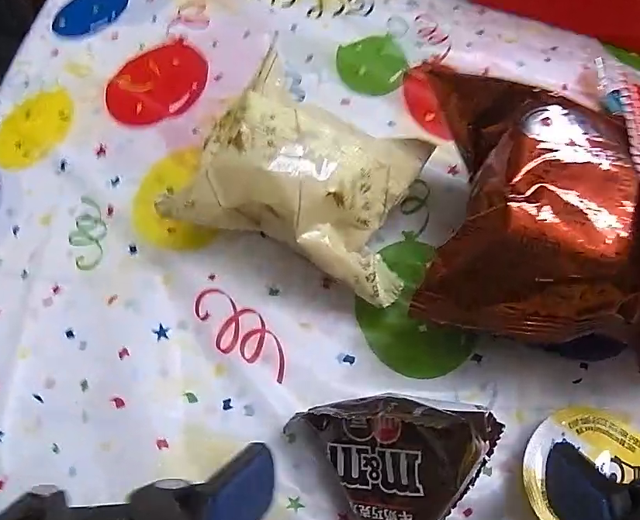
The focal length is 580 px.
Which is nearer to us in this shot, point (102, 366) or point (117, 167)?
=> Looks like point (102, 366).
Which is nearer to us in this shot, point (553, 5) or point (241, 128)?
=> Looks like point (241, 128).
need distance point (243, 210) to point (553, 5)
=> I'd say 0.21 m.
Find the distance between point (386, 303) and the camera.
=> 0.18 m or so.
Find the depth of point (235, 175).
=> 0.17 m.
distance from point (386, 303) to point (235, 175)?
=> About 0.06 m apart.
